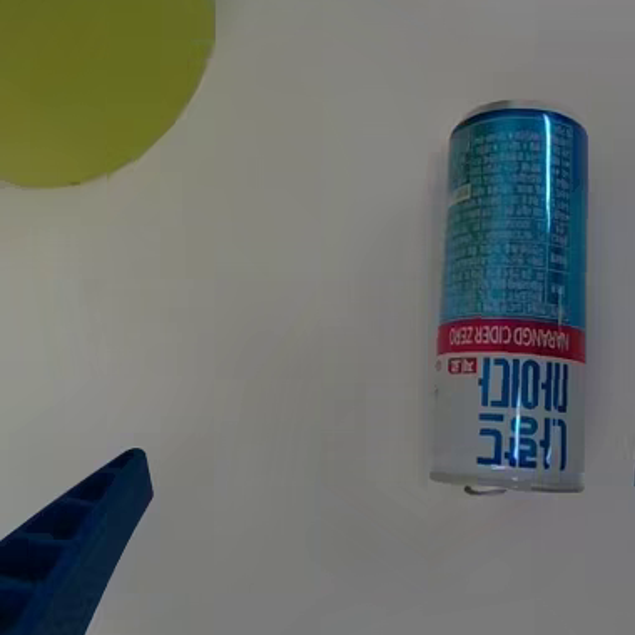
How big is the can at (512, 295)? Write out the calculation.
True size: about 12.9 cm
Edge pixels: (506, 489), (519, 107)
Size in pixels = sqrt((519 - 506)^2 + (489 - 107)^2) = 382 px
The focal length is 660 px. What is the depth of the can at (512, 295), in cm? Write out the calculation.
Distance from the camera = focal length * true size / size in pixels = 660 * 12.9 / 382 = 22.3 cm
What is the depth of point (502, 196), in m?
0.224
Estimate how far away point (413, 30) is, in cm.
30.5
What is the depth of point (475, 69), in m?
0.294
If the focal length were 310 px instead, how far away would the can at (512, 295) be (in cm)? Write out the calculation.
Distance from the camera = focal length * true size / size in pixels = 310 * 12.9 / 382 = 10.5 cm
